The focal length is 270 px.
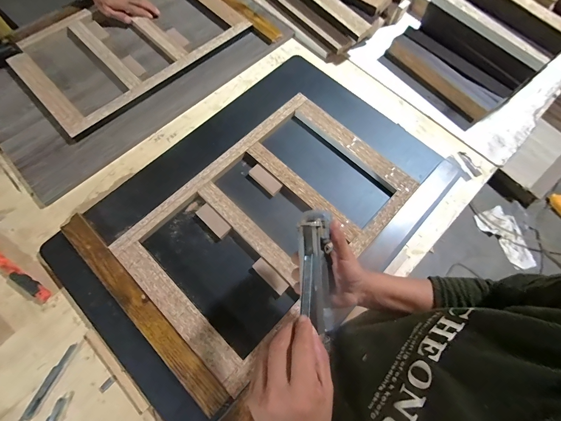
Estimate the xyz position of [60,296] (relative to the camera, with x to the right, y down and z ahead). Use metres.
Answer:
(-0.442, 0.173, 0.534)

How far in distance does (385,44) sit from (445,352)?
0.841 metres

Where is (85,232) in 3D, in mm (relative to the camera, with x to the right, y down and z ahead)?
(-402, 46, 550)

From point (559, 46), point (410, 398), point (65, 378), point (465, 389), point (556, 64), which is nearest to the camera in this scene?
point (465, 389)

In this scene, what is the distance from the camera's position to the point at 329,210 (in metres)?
0.573

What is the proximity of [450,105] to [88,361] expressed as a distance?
1.018 meters

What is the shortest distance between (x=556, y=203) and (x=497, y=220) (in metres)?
0.416

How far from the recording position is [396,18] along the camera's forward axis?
82.7 cm

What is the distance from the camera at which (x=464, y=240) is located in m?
1.483

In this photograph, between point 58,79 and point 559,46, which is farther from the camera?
point 58,79

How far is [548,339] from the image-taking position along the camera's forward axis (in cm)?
19.3

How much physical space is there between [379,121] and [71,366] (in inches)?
33.11

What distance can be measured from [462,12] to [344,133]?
0.429 meters

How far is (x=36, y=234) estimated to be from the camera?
582 mm

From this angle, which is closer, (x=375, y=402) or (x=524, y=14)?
(x=375, y=402)

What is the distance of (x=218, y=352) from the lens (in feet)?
1.564

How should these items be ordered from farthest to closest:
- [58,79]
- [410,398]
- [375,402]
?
1. [58,79]
2. [375,402]
3. [410,398]

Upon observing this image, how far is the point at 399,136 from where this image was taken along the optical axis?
669 millimetres

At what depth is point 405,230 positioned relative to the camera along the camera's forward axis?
1.887 feet

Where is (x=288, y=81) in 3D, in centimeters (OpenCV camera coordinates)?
(2.2, -34.9, 72.1)

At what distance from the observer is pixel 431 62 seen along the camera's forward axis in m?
0.713

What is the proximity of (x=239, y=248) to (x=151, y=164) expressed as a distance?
0.315 meters
